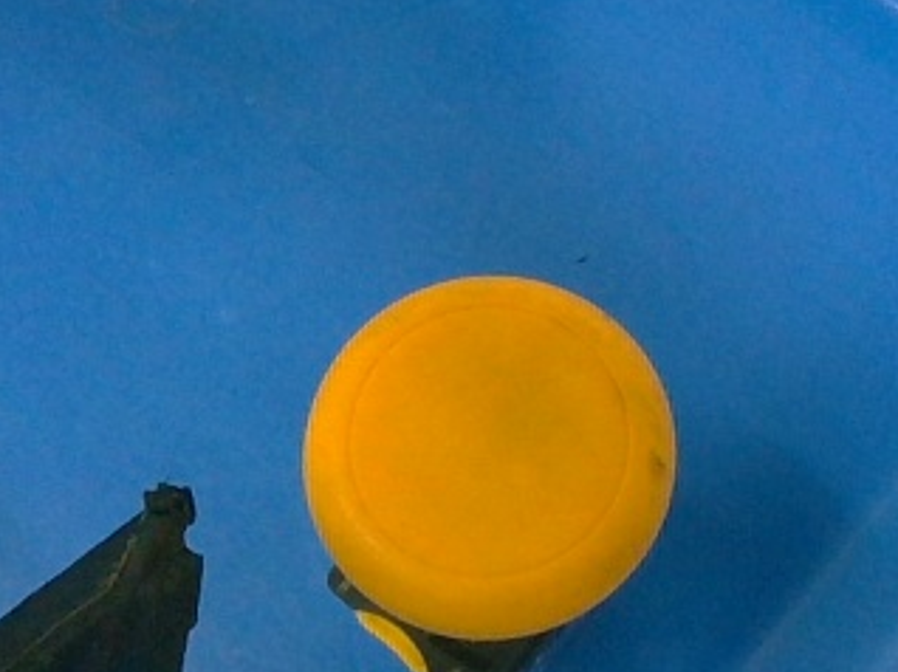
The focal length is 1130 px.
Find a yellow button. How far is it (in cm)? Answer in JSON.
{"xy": [487, 456], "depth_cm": 11.4}
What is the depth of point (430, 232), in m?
0.21
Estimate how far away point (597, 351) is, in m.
0.12
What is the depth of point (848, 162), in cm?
21.6
